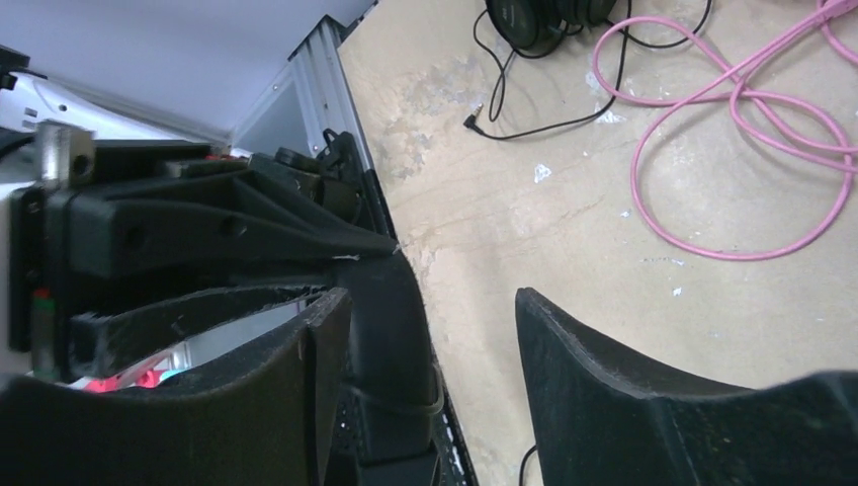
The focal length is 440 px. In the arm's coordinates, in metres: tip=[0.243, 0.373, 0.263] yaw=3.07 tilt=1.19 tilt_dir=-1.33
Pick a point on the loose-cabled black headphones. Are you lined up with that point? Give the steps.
Loose-cabled black headphones: pixel (531, 22)
Spot straight below the gripper: (631, 316)
Error right in the image ≈ -0.047 m
Error up in the image ≈ 0.249 m
Image right, in the arm's axes = (cos(yaw), sin(yaw)) = (cos(3.07), sin(3.07)) = (-0.997, 0.072)
Image up, in the arm's axes = (-sin(yaw), cos(yaw)) = (-0.072, -0.997)
Move = error right × image right + error up × image up = -0.047 × (-0.997, 0.072) + 0.249 × (-0.072, -0.997) = (0.029, -0.252) m
Target = tip + move = (0.243, 0.373) + (0.029, -0.252) = (0.272, 0.121) m
Distance to move = √(0.029² + (-0.252)²) = 0.254 m
Lined up (within 0.02 m)? 0.254 ≥ 0.02, so no
